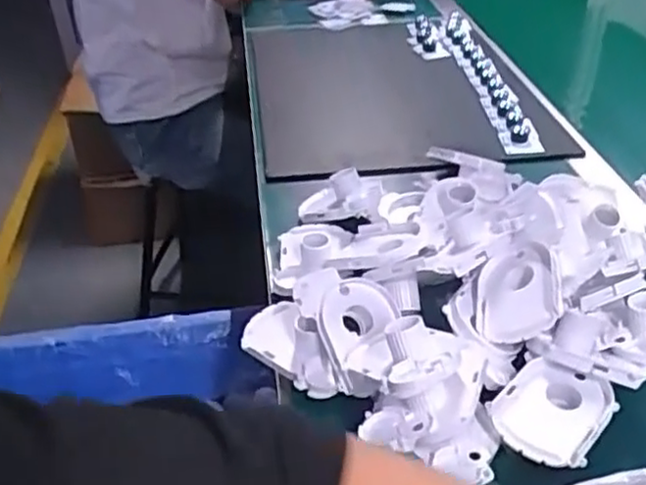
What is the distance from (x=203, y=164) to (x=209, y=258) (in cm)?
50.6

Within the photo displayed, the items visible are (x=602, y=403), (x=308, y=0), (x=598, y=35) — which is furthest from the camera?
(x=598, y=35)

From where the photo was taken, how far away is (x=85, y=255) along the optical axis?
1.740 meters

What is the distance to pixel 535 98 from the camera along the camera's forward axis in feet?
2.747

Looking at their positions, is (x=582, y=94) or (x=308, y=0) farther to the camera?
(x=582, y=94)

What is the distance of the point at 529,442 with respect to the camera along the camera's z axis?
444 millimetres

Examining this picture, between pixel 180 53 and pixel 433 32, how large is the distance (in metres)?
0.494

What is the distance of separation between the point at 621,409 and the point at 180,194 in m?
1.279

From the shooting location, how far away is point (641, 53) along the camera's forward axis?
145.3 centimetres

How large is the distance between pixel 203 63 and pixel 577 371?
102.2cm

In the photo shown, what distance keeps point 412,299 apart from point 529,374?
0.119 meters

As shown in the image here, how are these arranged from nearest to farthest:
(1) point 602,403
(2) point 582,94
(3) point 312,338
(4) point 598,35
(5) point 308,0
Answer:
(1) point 602,403
(3) point 312,338
(5) point 308,0
(4) point 598,35
(2) point 582,94

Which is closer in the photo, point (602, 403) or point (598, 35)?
point (602, 403)

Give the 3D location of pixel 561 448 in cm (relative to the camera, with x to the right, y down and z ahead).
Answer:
(15.0, 13.0, 43.5)

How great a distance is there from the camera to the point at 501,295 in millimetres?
534

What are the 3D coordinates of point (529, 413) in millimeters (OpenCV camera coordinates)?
(138, 115, 463)

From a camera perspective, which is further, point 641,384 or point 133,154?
point 133,154

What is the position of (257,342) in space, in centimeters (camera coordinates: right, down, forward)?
(-5.1, 7.8, 54.8)

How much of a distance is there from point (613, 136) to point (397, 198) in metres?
1.198

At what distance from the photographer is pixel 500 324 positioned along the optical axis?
51.8cm

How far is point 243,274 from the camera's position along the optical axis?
1.632 metres

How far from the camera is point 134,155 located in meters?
1.270

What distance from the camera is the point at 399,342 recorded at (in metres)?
0.454
